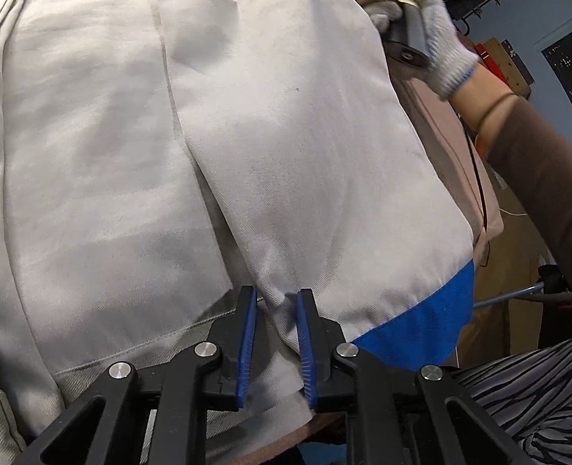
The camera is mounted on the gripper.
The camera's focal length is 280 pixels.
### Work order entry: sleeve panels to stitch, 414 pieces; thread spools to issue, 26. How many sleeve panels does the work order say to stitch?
The work order says to stitch 414 pieces.

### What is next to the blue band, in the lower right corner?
Dark striped fabric.

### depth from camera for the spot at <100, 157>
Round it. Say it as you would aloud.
Eleven centimetres

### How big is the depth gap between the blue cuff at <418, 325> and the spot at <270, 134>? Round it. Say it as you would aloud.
Three centimetres

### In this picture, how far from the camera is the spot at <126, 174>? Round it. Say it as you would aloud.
Eleven centimetres

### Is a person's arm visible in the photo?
Yes, at the top right.

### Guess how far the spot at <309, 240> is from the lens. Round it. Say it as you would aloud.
Fourteen centimetres

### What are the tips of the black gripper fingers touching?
Pale grey fabric.

